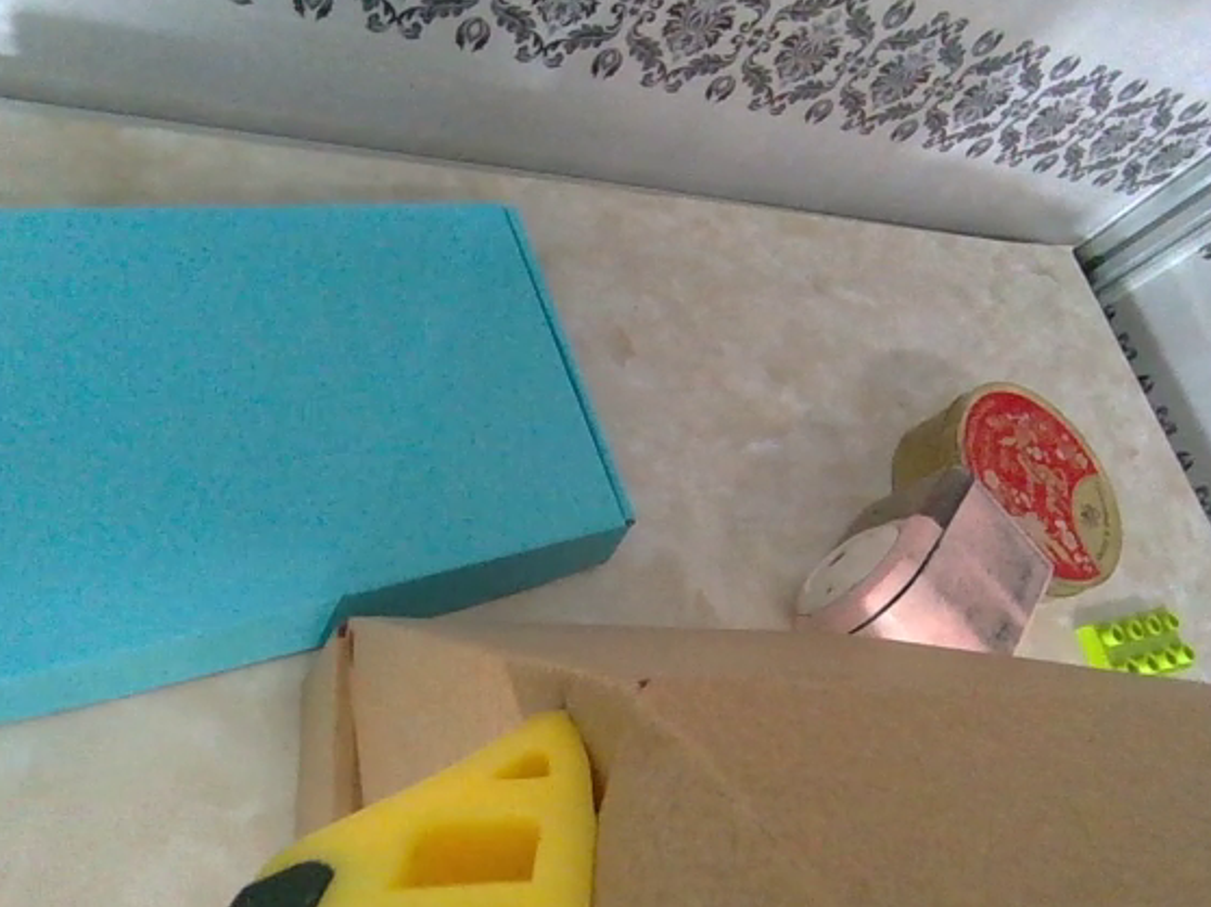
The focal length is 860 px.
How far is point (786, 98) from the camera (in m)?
0.400
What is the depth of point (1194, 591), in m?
0.456
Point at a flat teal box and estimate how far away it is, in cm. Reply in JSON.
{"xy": [205, 413], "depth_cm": 23.1}
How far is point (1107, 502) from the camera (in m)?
0.385
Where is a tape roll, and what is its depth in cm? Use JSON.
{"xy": [1016, 478], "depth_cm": 36.3}
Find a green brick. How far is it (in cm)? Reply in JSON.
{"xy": [1136, 634], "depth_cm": 39.9}
